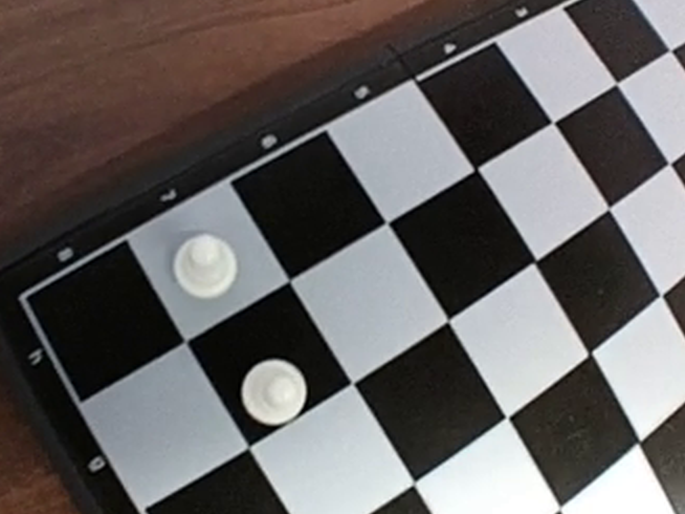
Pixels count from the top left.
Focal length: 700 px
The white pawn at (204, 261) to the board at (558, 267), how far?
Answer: 10 cm
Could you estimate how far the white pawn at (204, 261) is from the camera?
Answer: 18 cm
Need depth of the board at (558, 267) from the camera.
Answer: 19 cm
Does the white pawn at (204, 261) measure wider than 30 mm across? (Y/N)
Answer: N
